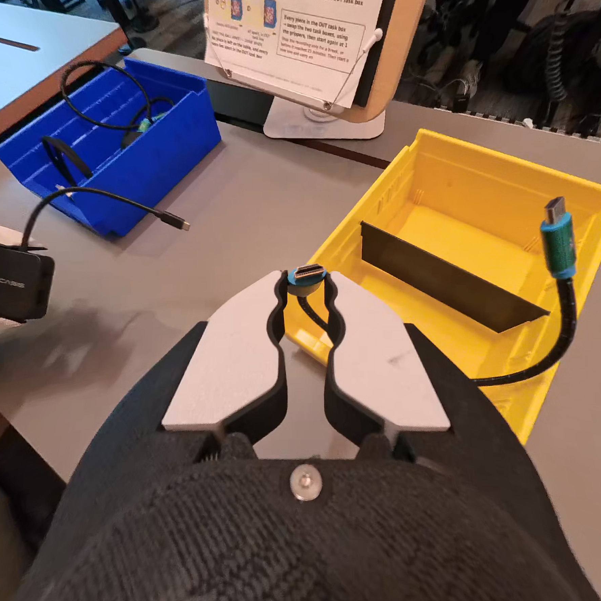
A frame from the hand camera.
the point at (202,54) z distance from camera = 2.11 m
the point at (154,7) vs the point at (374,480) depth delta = 2.54 m
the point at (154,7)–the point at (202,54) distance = 1.22 m
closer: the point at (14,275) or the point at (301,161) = The point at (14,275)
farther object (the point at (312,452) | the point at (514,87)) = The point at (514,87)
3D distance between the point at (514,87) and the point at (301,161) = 1.82 m
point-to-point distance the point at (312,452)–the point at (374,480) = 0.27 m
